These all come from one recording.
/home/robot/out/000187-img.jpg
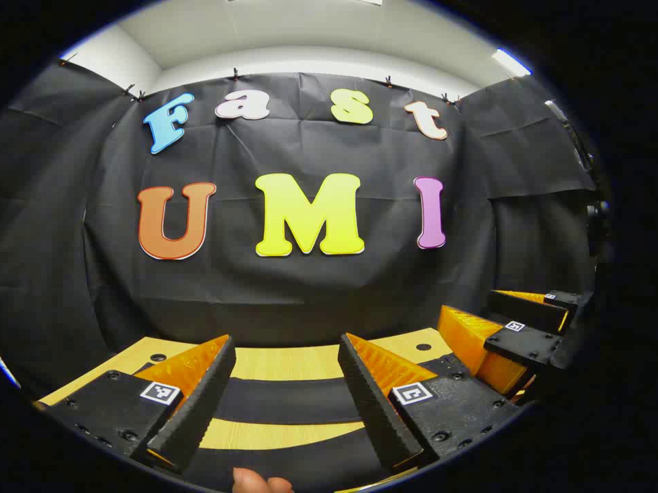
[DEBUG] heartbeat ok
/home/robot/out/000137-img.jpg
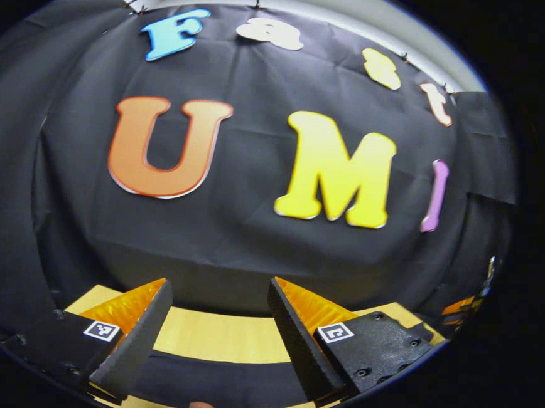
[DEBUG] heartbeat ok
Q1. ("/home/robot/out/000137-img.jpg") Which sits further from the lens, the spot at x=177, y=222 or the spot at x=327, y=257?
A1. spot at x=327, y=257

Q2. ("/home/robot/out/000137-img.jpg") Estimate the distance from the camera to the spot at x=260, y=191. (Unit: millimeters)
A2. 450

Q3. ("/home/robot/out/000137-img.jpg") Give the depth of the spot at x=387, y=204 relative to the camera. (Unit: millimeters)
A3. 530

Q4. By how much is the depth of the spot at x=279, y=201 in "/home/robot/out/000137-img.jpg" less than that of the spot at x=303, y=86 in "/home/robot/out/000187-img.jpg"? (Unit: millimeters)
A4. 259

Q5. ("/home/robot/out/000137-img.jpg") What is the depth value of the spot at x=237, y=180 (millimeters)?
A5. 439

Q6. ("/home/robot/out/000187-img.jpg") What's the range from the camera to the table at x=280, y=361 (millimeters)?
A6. 525

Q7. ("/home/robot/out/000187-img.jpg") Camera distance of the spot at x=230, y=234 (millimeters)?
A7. 622

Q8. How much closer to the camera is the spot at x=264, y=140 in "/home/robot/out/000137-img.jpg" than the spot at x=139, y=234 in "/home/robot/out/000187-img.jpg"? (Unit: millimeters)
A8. 102

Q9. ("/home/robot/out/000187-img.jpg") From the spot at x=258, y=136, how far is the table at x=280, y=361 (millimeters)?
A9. 840

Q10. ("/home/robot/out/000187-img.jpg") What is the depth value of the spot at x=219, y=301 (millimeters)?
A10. 586

